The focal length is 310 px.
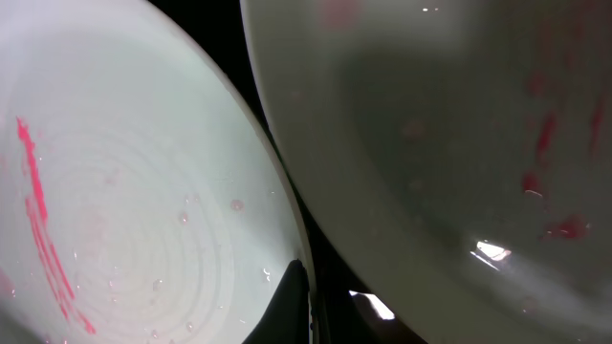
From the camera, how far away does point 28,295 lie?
0.468 ft

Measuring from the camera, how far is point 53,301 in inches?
5.45

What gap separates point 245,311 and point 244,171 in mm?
52

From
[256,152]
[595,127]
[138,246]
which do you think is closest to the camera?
[595,127]

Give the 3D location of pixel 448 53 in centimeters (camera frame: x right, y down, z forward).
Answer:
(3.4, -2.7, 7.2)

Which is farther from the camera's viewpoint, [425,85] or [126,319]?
[126,319]

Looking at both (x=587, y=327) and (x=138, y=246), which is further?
(x=138, y=246)

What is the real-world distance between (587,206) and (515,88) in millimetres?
32

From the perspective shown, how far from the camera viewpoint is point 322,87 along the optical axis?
7.8 cm

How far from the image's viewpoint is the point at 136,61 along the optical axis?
0.313 feet

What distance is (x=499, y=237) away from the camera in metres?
0.077

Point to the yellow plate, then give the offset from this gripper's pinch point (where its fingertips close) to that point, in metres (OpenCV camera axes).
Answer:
[430,125], offset (0.031, -0.046, -0.021)

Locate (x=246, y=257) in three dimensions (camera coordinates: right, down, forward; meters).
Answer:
(-0.019, 0.029, 0.103)

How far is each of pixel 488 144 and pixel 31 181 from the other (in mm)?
162

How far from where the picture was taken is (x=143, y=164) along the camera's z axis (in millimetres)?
105

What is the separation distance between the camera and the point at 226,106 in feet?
0.299

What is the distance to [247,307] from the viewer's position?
109mm

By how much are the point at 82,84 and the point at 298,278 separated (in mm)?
96
